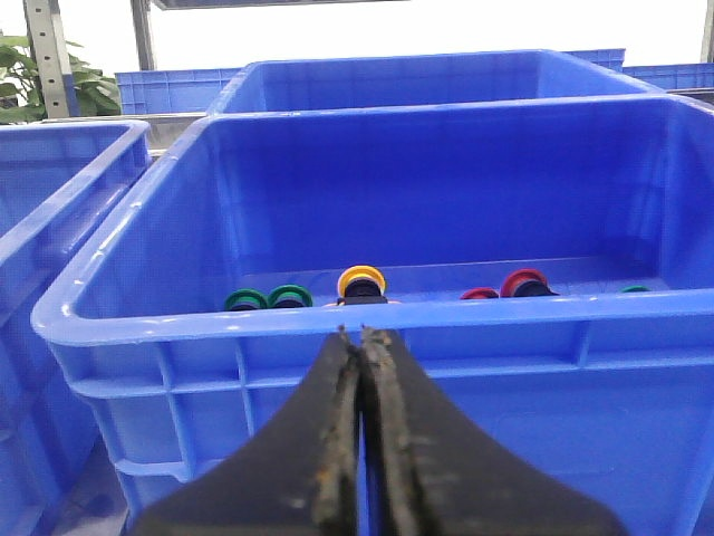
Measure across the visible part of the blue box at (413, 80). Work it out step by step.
Real size ≈ 42.8 cm
Opposite edges: (224, 88), (613, 72)
Size in the image = √((613 - 224)² + (88 - 72)²) = 389 px
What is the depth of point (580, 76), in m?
0.65
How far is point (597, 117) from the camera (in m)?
0.49
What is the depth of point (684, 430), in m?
0.24
